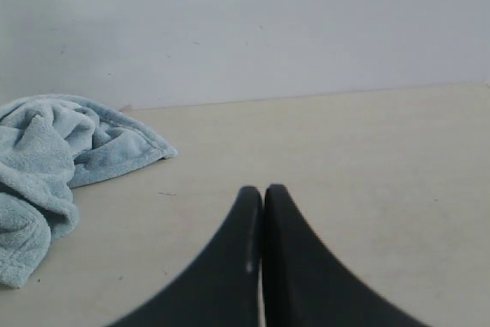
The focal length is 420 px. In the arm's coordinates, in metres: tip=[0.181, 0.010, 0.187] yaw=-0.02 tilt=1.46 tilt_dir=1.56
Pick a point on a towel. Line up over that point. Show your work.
Towel: at (43, 145)
Spot straight below the gripper: below the picture
Gap right in the picture ≈ -0.227 m
Gap up in the picture ≈ 0.267 m
Picture right, in the arm's axes = (cos(yaw), sin(yaw)) = (cos(-0.02), sin(-0.02)) = (1.000, -0.020)
Picture up, in the arm's axes = (-sin(yaw), cos(yaw)) = (0.020, 1.000)
Move = gap right · picture right + gap up · picture up = -0.227 · (1.000, -0.020) + 0.267 · (0.020, 1.000) = (-0.222, 0.272) m
New position = tip + move = (0.181, 0.010) + (-0.222, 0.272) = (-0.041, 0.282) m
Distance to move = √((-0.222)² + 0.272²) = 0.351 m
Lined up already (within 0.02 m)? 0.351 ≥ 0.02, so no
